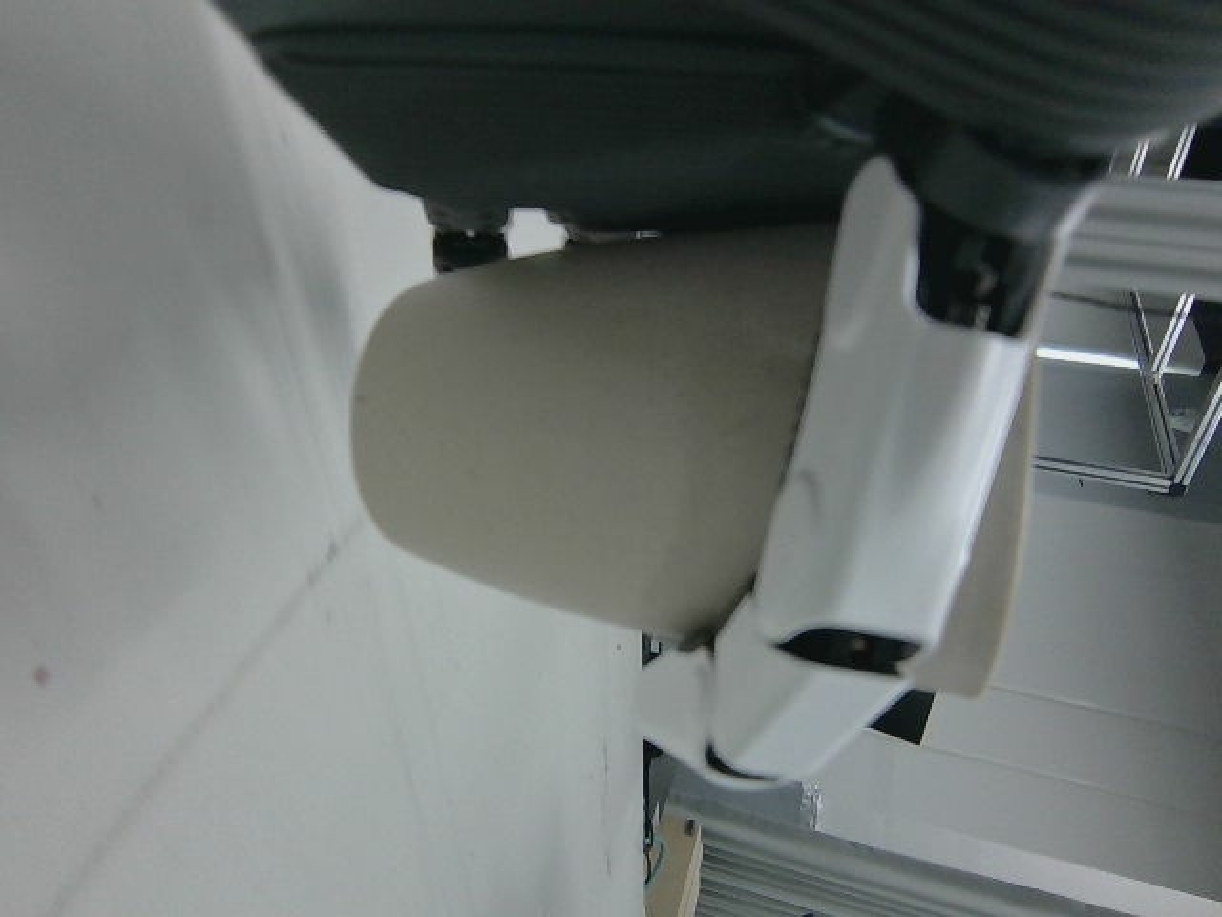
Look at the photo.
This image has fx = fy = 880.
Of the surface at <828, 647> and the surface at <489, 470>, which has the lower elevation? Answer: surface at <489, 470>
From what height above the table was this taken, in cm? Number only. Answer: 17.8
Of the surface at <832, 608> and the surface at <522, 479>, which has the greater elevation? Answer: surface at <832, 608>
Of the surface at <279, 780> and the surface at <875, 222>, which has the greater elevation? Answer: surface at <875, 222>
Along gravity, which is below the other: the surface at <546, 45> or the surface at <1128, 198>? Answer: surface at <546, 45>
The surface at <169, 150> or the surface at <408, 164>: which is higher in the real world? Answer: surface at <408, 164>
